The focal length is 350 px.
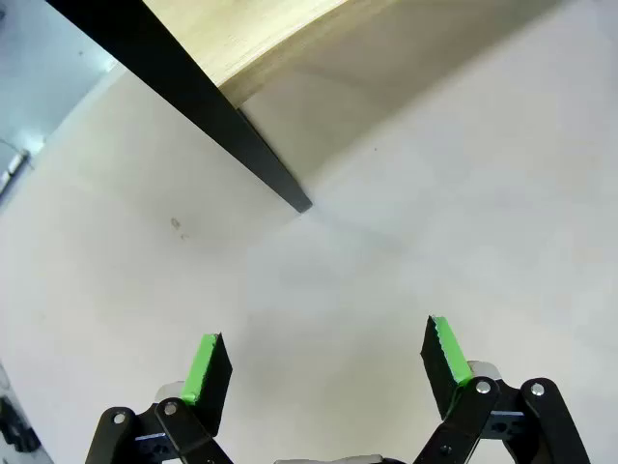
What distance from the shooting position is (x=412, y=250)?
0.231 meters

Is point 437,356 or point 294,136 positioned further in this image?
point 294,136

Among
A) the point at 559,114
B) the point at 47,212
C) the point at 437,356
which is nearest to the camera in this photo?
the point at 437,356

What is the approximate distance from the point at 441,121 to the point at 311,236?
0.129 metres

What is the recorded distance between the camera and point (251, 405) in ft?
0.770

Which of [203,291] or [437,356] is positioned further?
[203,291]

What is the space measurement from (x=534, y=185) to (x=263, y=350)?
9.26 inches

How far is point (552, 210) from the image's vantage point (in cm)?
22.2

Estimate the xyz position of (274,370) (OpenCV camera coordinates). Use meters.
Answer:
(-0.029, 0.087, 0.235)

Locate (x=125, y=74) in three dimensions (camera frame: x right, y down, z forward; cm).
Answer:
(-17.9, -16.2, 26.6)

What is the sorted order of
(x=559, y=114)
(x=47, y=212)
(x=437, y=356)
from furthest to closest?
(x=47, y=212)
(x=559, y=114)
(x=437, y=356)

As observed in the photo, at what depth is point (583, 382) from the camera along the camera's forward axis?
21.0 cm

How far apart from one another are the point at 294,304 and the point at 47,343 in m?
0.250

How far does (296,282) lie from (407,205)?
0.093m

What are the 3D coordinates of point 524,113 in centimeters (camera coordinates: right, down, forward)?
(16.6, -10.7, 22.9)

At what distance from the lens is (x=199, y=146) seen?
25.2 cm

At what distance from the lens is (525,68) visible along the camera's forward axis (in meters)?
0.231

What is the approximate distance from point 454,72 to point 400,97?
0.173 feet

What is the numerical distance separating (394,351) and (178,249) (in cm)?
17.3

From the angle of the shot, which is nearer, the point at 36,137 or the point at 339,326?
the point at 339,326

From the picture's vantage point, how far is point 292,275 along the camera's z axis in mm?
238

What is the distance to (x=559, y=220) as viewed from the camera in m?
0.221

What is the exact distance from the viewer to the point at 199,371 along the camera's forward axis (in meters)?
0.108
